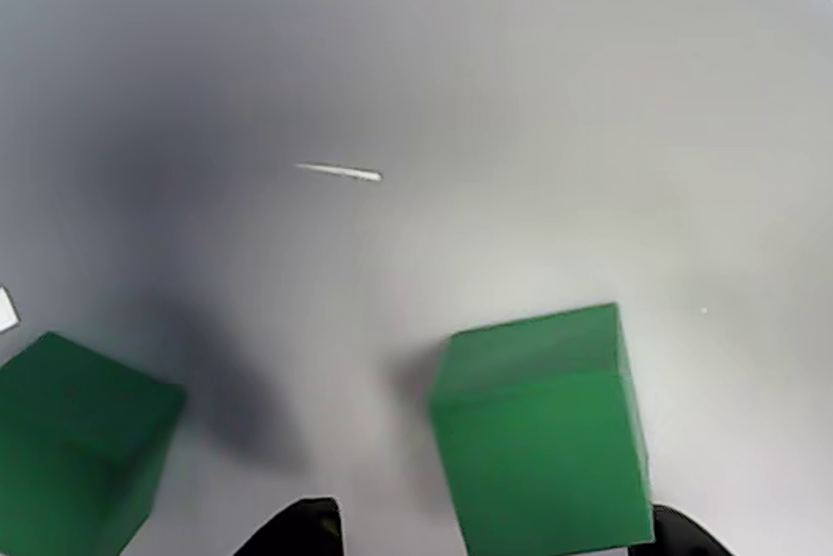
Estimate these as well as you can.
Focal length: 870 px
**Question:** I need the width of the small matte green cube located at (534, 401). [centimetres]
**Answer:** 1.9 cm.

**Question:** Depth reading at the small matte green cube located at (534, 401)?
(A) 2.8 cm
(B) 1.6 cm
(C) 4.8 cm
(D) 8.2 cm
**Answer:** D

